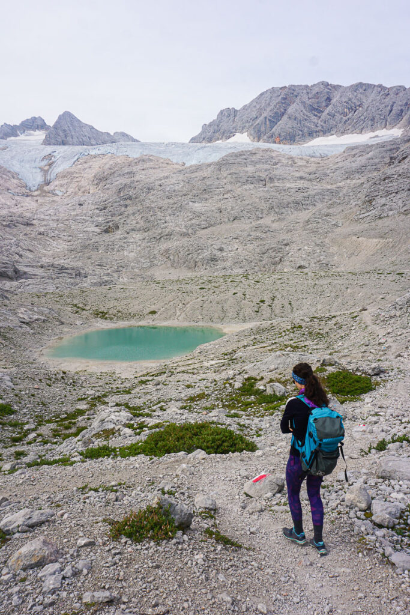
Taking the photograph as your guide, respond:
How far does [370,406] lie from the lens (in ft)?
43.6

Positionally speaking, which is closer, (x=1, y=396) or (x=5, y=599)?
(x=5, y=599)

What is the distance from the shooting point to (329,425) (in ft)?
19.6

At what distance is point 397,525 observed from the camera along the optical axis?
667 cm

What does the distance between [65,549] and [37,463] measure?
23.8 feet

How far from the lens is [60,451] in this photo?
47.4 ft

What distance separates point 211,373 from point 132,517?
1896 centimetres

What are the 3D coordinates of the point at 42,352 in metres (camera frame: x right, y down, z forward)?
(-22.14, 6.11, 43.06)

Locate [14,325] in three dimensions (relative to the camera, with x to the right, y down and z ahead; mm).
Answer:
(-29365, 2733, 48656)

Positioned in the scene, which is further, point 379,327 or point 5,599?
point 379,327

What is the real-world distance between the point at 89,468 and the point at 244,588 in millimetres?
7305

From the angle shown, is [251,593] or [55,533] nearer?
[251,593]

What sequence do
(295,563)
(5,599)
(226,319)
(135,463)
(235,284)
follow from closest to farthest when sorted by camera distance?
(5,599) → (295,563) → (135,463) → (226,319) → (235,284)

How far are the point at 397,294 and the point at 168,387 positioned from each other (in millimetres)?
43932

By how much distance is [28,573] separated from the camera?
18.7 ft

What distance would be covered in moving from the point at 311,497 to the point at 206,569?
2.46 metres

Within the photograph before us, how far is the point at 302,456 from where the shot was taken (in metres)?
6.44

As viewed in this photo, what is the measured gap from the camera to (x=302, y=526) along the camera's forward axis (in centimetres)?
686

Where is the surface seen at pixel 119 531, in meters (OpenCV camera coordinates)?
(-1.84, 4.80, 6.75)

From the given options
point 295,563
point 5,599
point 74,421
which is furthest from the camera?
point 74,421

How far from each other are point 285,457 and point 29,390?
65.8ft

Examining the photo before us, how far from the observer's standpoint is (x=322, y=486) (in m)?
8.40

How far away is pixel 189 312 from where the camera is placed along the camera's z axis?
6544 centimetres
